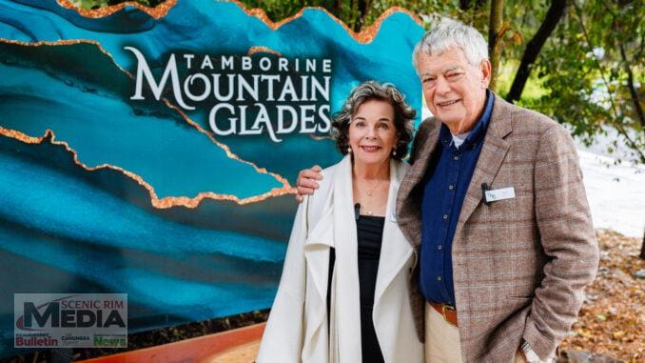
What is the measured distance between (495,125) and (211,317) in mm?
1938

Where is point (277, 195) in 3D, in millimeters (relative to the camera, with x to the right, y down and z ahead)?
(-253, 80, 3613)

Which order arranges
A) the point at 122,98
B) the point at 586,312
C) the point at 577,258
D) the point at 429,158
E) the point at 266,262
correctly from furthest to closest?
the point at 586,312, the point at 266,262, the point at 122,98, the point at 429,158, the point at 577,258

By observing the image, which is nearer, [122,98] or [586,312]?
[122,98]

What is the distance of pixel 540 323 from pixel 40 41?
2374 mm

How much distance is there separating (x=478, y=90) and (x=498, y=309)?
0.76m

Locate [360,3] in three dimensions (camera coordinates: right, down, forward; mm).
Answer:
(269, -1273, 4625)

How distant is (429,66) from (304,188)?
0.75 meters

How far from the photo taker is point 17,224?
289 centimetres

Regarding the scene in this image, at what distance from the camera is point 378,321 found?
2508 mm

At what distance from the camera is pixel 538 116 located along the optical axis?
220 centimetres

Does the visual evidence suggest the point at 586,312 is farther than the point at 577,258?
Yes

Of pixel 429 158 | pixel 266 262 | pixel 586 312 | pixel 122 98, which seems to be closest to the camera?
pixel 429 158

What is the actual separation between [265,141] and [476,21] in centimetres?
306

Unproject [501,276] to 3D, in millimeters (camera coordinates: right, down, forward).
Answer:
(610, 324, 2199)

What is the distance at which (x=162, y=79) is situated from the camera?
3.17m

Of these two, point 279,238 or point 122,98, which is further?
point 279,238

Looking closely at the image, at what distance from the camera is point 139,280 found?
323 centimetres

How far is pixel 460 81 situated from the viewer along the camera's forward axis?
2.25m

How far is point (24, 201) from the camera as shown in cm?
290

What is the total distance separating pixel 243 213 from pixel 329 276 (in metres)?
1.07

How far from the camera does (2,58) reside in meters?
2.80

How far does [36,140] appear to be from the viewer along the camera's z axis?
9.52 ft
